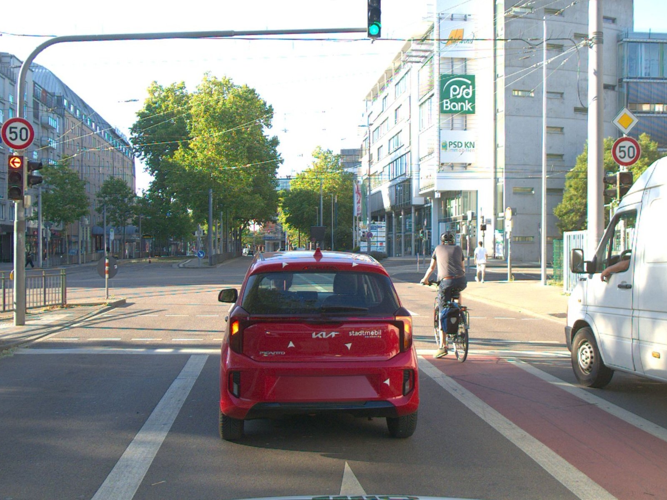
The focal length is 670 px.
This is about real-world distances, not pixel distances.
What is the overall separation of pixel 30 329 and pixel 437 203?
217 feet

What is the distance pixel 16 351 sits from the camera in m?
9.80

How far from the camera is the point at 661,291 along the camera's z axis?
650 centimetres

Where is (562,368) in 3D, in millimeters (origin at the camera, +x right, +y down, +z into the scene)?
(3091, 1524, 9108)

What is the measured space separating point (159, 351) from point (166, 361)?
0.92 m

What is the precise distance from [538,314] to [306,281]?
1286 centimetres

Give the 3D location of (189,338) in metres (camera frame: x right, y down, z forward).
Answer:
(-2.46, 1.44, 11.51)

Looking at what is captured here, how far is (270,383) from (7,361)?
18.3ft

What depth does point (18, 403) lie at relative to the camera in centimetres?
663

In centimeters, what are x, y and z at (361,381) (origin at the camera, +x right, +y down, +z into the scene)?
(21, 94, 507)

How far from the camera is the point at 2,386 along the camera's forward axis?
24.5 ft

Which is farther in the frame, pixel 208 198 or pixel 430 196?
pixel 430 196

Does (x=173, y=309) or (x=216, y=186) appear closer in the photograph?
(x=173, y=309)

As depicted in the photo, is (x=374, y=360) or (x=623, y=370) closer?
(x=374, y=360)

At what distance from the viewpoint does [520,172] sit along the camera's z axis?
2460 inches

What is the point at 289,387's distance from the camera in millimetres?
5074

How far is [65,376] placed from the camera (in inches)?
316

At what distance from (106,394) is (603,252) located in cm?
575

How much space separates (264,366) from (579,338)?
4723 millimetres

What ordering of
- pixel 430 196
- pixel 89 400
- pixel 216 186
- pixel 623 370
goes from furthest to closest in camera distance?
pixel 430 196 → pixel 216 186 → pixel 623 370 → pixel 89 400

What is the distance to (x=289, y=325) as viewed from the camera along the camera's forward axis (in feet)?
16.5

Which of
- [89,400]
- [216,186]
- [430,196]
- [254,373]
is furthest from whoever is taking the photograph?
[430,196]

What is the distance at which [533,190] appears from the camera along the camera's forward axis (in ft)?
206
